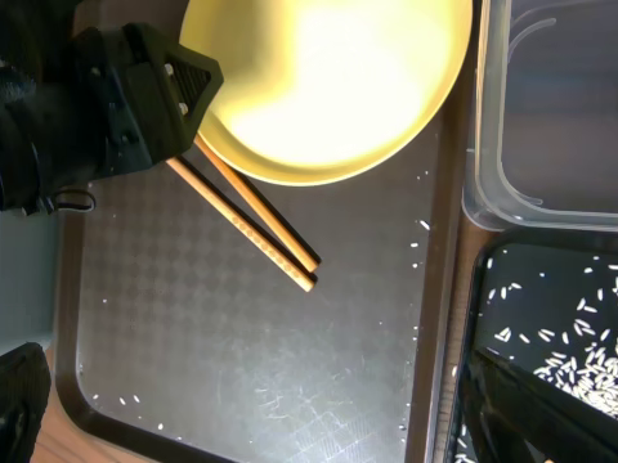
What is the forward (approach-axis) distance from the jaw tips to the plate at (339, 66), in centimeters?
21.9

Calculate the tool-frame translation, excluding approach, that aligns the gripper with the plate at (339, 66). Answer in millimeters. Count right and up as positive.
[57, 56]

